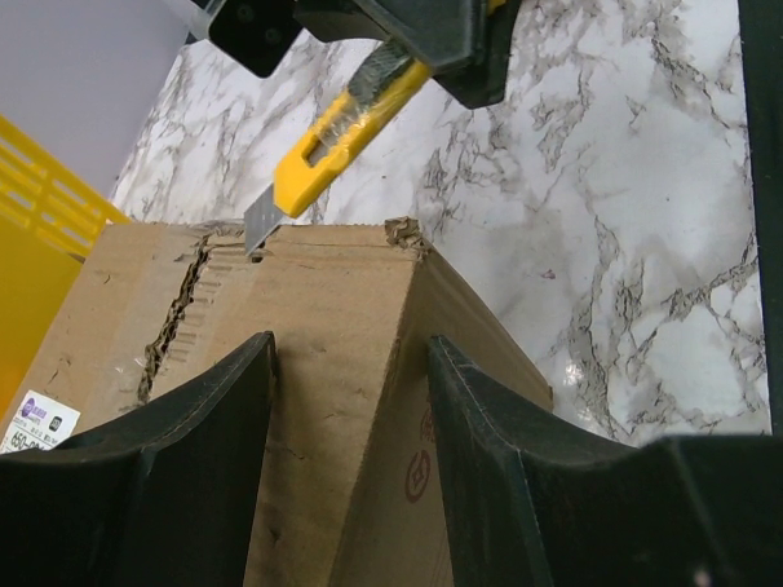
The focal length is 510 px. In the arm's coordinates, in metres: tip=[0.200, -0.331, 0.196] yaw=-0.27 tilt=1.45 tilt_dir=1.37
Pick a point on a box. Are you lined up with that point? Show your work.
Box: pixel (164, 299)
Going straight down, the gripper lands at: (351, 346)
Gap right in the image ≈ -0.078 m
Gap up in the image ≈ 0.033 m
Image right, in the arm's axes = (cos(yaw), sin(yaw)) = (cos(-0.27), sin(-0.27)) = (0.964, -0.267)
Image up, in the arm's axes = (-sin(yaw), cos(yaw)) = (0.267, 0.964)
Move = gap right × image right + gap up × image up = -0.078 × (0.964, -0.267) + 0.033 × (0.267, 0.964) = (-0.066, 0.053) m
Goal = tip + move = (0.200, -0.331) + (-0.066, 0.053) = (0.134, -0.278) m
Distance to move = √((-0.066)² + 0.053²) = 0.085 m
Lined up (within 0.02 m)? 0.085 ≥ 0.02, so no
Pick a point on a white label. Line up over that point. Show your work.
White label: pixel (43, 422)
Going straight down, the gripper lands at: (351, 346)
Gap right in the image ≈ -0.140 m
Gap up in the image ≈ -0.004 m
Image right, in the arm's axes = (cos(yaw), sin(yaw)) = (cos(-0.27), sin(-0.27)) = (0.964, -0.267)
Image up, in the arm's axes = (-sin(yaw), cos(yaw)) = (0.267, 0.964)
Move = gap right × image right + gap up × image up = -0.140 × (0.964, -0.267) + (-0.004) × (0.267, 0.964) = (-0.136, 0.034) m
Goal = tip + move = (0.200, -0.331) + (-0.136, 0.034) = (0.064, -0.297) m
Distance to move = √((-0.136)² + 0.034²) = 0.140 m
Already lined up (within 0.02 m)? 0.140 ≥ 0.02, so no
